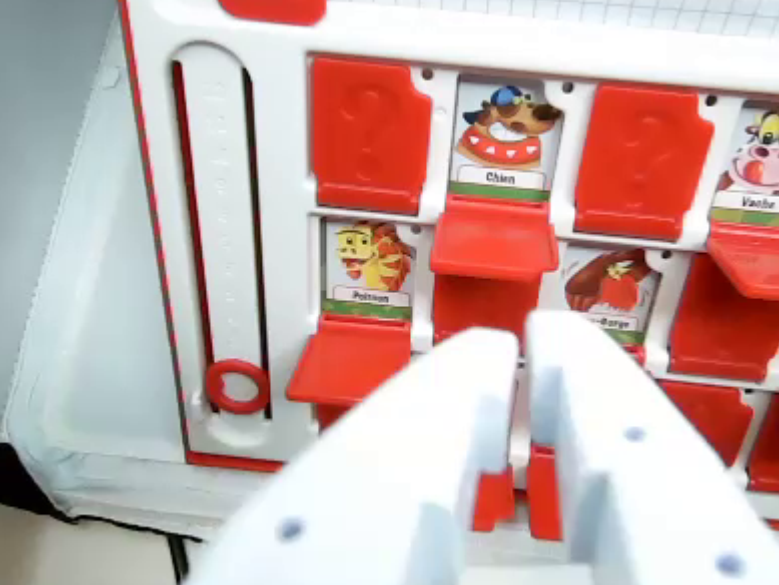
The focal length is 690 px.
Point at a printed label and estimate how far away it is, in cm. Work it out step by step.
Position in the image: (507, 121)
Endpoints: (455, 133), (557, 142)
Span in the image = √((557 - 455)² + (142 - 133)²) = 102 px
Real span ≈ 2.5 cm
Distance from the camera = focal length · real span / span in the image = 690 · 2.5 / 102 = 16.9 cm
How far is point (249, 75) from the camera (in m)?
0.162
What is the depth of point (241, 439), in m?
0.215
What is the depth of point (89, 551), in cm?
23.0
